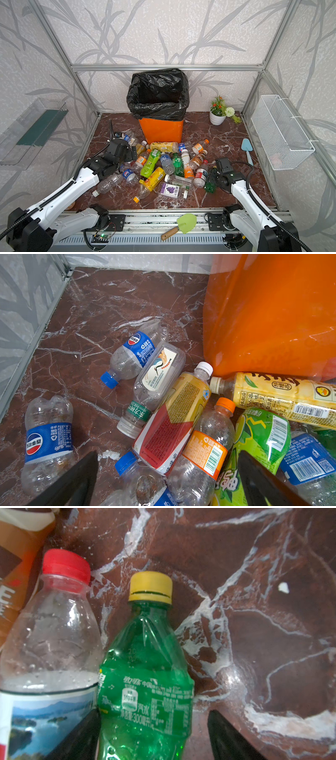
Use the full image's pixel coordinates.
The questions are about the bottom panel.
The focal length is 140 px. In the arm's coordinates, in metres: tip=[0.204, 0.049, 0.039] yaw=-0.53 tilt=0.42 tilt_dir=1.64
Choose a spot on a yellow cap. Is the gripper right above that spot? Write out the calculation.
Yellow cap: at (151, 587)
Where the gripper would land: (150, 715)
Error right in the picture ~ -0.001 m
Error up in the picture ~ 0.078 m
Picture right, in the arm's axes = (cos(yaw), sin(yaw)) = (cos(-0.53), sin(-0.53)) = (0.863, -0.506)
Picture up, in the arm's axes = (-sin(yaw), cos(yaw)) = (0.506, 0.863)
Move = error right * picture right + error up * picture up = -0.001 * (0.863, -0.506) + 0.078 * (0.506, 0.863) = (0.039, 0.068) m
New position = tip + move = (0.204, 0.049) + (0.039, 0.068) = (0.243, 0.117) m
Length of the move = sqrt(0.039**2 + 0.068**2) = 0.078 m
Lined up (within 0.02 m)? 0.078 >= 0.02, so no
